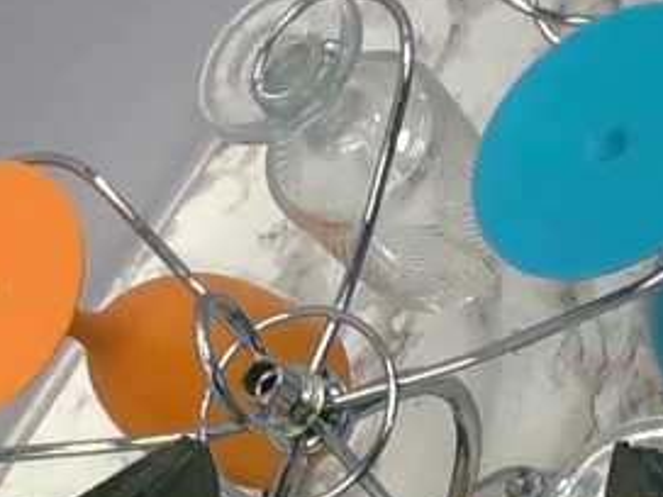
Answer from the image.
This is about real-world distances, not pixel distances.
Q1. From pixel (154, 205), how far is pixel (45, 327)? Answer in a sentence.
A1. Pixel (154, 205) and pixel (45, 327) are 0.484 meters apart.

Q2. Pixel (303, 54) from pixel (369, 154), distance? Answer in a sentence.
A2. Pixel (303, 54) and pixel (369, 154) are 0.035 meters apart.

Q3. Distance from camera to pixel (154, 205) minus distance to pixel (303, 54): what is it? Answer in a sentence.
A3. Along the optical axis, pixel (154, 205) lies beyond pixel (303, 54) by 0.460 meters.

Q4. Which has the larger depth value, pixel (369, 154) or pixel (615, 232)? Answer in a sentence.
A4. Between pixel (615, 232) and pixel (369, 154), the one that lies farther from the camera is pixel (369, 154).

